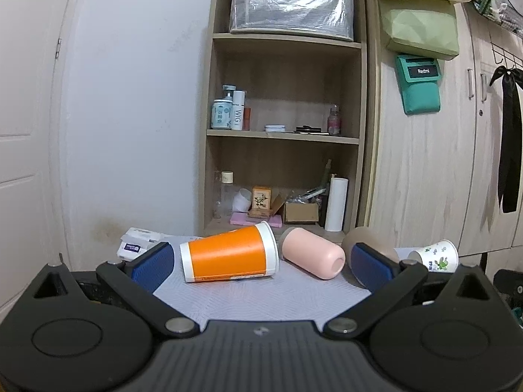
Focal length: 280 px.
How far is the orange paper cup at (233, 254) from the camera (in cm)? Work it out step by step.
Physical size ≈ 13.9 cm
Opposite edges: (182, 264), (276, 246)
Apparent size = √((276 - 182)² + (264 - 246)²) = 96 px
Depth = focal length × physical size / apparent size = 280 × 13.9 / 96 = 40.5 cm
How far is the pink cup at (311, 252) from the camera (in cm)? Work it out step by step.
Physical size ≈ 6.0 cm
Opposite edges: (303, 269), (320, 236)
Apparent size = √((320 - 303)² + (269 - 236)²) = 37 px
Depth = focal length × physical size / apparent size = 280 × 6.0 / 37 = 45.4 cm
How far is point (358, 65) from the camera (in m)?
0.789
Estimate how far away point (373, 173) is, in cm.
75.8
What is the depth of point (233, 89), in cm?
86.3
